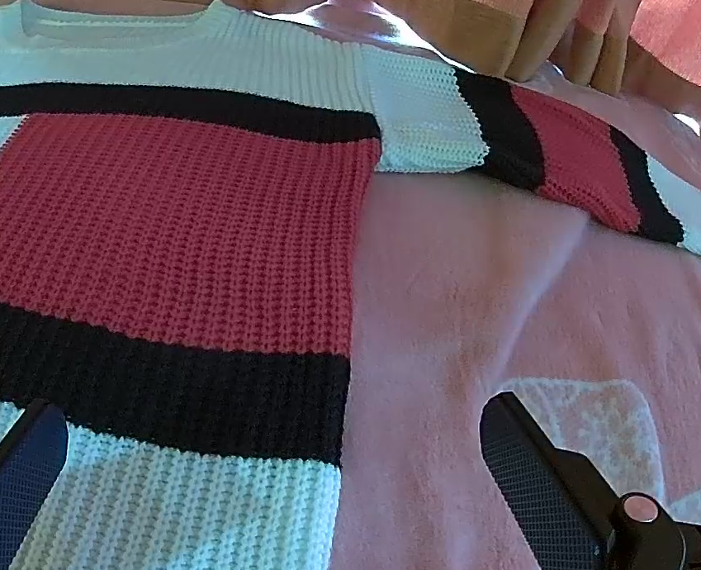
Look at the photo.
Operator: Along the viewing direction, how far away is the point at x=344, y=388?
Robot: Estimated at 20.2cm.
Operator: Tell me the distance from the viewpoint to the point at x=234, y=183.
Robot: Around 26.8cm.
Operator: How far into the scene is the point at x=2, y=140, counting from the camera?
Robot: 25.0cm.
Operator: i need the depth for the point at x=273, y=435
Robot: Somewhere near 18.2cm.
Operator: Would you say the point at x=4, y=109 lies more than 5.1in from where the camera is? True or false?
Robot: True.
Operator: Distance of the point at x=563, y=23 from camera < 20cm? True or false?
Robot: False.
